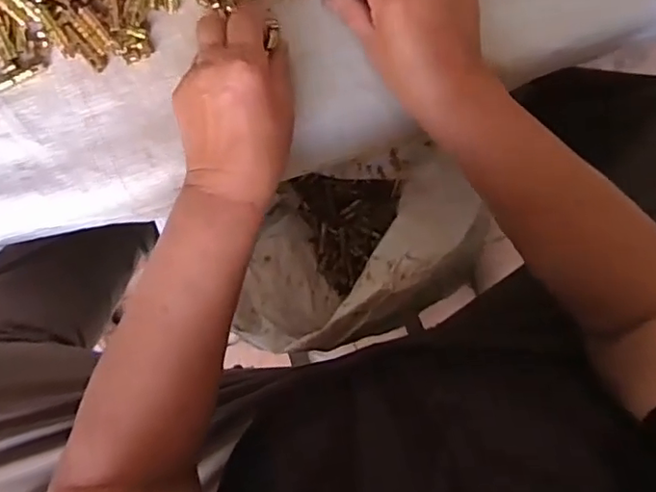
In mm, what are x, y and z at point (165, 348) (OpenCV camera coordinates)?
(-102, 64, 374)

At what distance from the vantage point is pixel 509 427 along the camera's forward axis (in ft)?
1.074

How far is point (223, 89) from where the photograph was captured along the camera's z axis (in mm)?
365

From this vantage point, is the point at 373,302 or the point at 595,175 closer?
the point at 595,175

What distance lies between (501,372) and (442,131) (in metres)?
0.167

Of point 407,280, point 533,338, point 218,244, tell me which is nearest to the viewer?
point 218,244

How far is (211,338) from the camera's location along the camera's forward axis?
0.394 m

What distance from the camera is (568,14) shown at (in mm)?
454

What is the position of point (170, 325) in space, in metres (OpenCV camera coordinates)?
(-0.099, 0.050, 0.373)

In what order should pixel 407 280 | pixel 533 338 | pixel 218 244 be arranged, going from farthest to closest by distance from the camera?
pixel 407 280 > pixel 533 338 > pixel 218 244

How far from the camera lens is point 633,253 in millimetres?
390

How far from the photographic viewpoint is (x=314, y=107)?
0.471 meters

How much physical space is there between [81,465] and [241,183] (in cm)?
19.4

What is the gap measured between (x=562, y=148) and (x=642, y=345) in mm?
140

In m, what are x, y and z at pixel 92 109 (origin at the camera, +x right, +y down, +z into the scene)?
(-0.174, -0.102, 0.434)

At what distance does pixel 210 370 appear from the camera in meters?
0.400

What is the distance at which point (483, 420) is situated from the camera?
340 mm

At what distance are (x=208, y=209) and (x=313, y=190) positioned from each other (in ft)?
1.149

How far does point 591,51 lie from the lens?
1.519ft

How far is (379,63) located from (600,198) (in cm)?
18.0

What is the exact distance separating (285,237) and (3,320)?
284 millimetres

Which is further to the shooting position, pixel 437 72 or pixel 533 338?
pixel 533 338

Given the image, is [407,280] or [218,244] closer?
[218,244]
